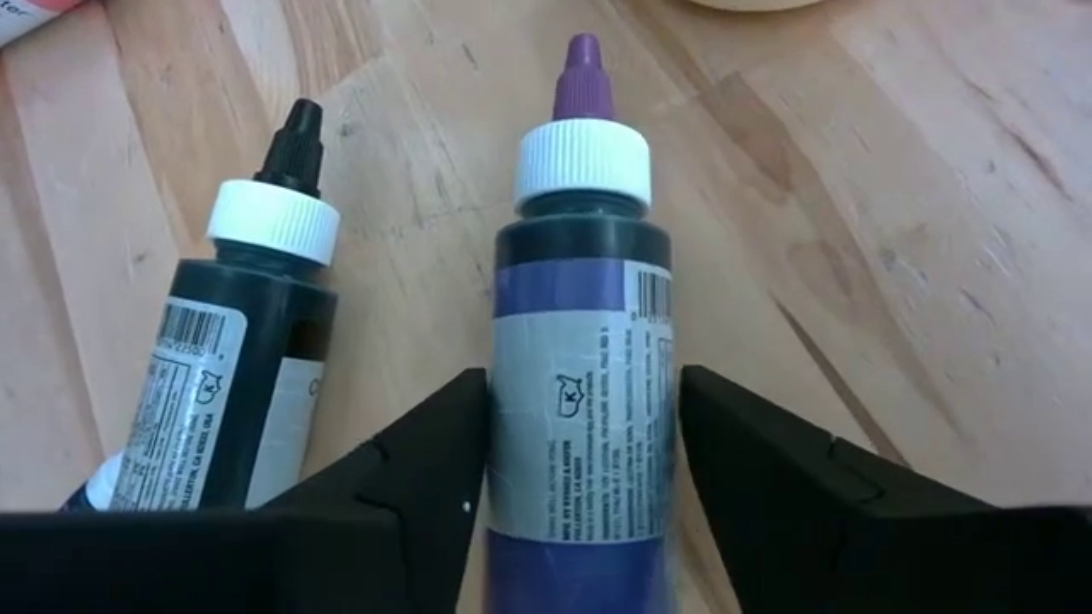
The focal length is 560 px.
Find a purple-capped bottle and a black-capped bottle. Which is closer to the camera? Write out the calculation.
Purple-capped bottle: pixel (577, 376), depth: about 9.1 cm
Black-capped bottle: pixel (239, 333), depth: about 11.3 cm
Comparison: 9.1 < 11.3
Closer: purple-capped bottle
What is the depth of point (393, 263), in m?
0.142
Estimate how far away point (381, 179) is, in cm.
14.7
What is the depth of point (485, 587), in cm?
9.8
